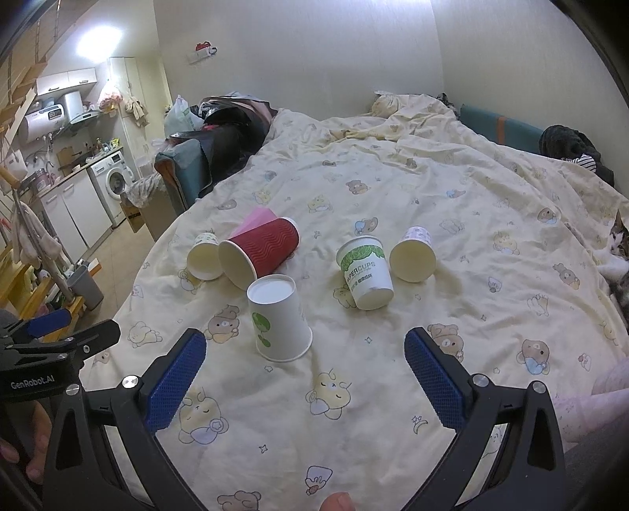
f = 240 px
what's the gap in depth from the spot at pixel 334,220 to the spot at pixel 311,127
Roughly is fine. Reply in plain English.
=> Just about 65cm.
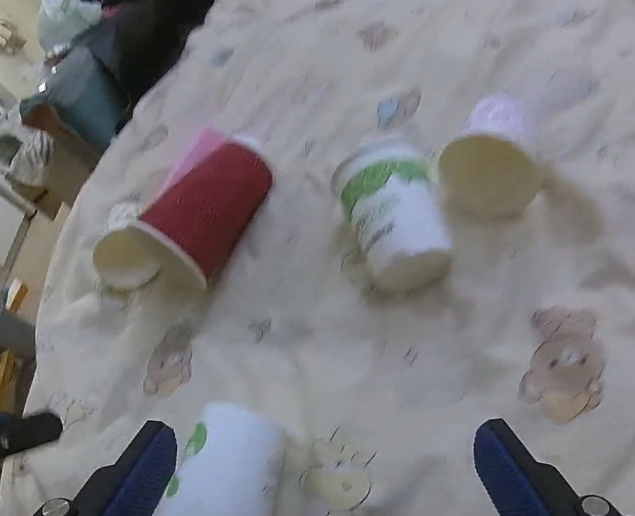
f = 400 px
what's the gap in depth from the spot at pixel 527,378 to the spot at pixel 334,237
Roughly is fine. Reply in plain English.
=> Just about 12cm.
